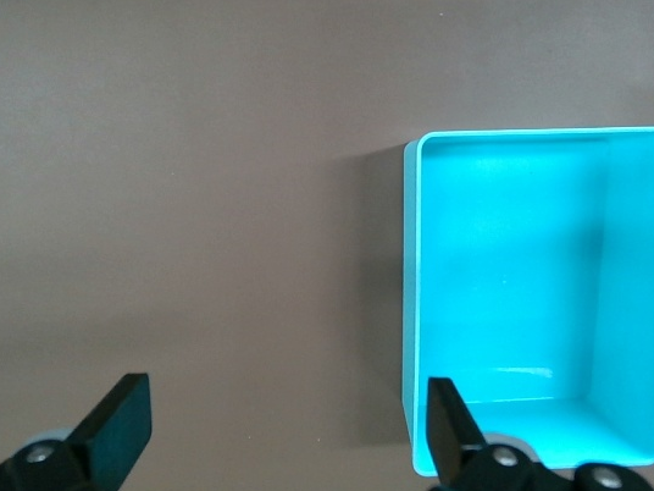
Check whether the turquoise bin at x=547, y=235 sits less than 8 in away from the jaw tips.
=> nope
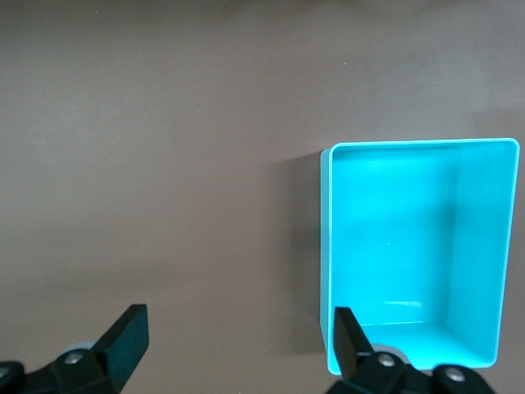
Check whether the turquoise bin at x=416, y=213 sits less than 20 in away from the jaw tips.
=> yep
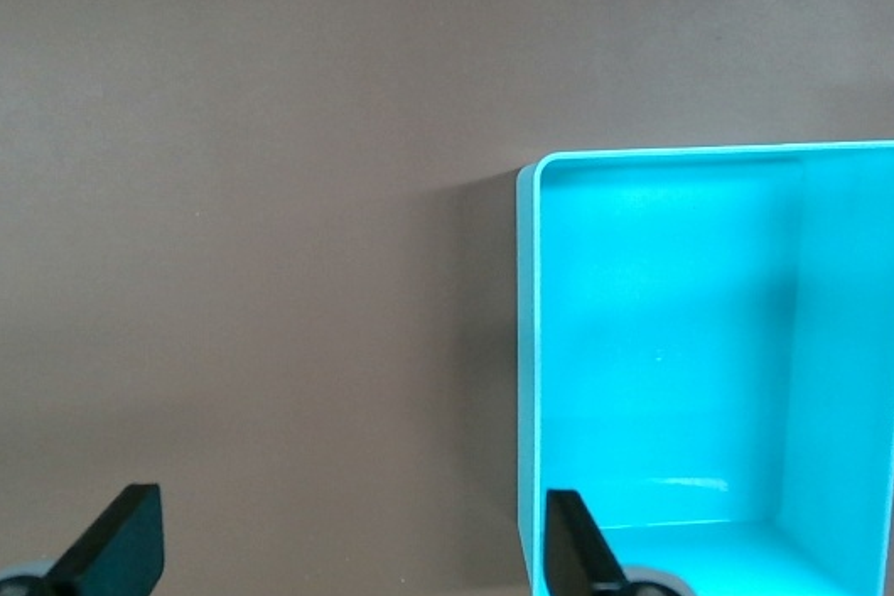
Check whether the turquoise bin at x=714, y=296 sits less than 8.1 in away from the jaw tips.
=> nope
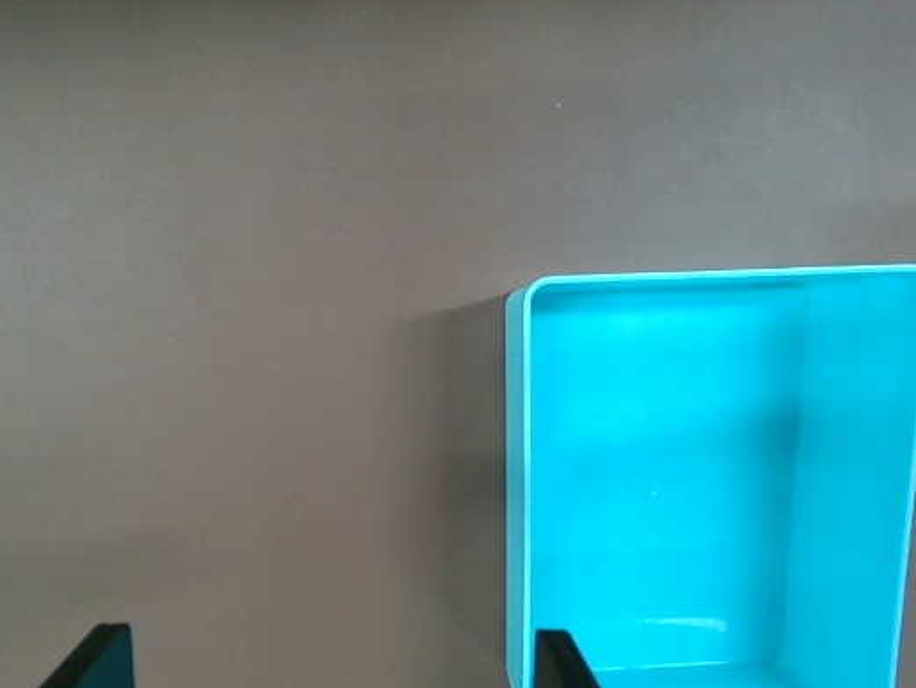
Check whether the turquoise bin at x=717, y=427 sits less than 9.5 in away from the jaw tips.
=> nope
